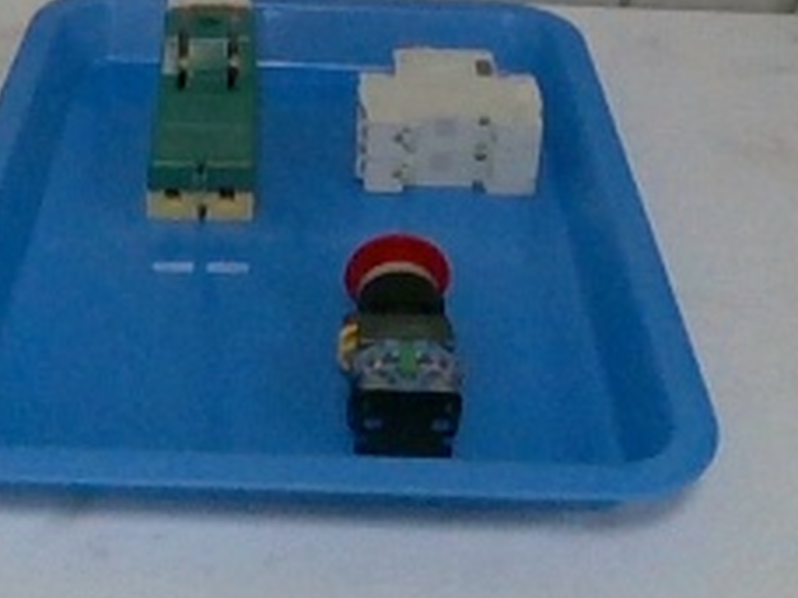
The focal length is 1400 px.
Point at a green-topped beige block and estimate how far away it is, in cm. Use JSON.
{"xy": [204, 131], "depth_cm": 57.7}
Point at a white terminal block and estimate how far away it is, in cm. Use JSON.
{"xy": [439, 124], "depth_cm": 57.7}
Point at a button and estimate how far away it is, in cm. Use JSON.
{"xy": [397, 344], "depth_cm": 45.8}
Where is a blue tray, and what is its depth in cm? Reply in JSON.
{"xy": [82, 372], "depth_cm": 49.2}
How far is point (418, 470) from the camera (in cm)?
41.3
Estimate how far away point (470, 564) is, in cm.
42.2
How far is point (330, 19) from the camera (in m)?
0.68
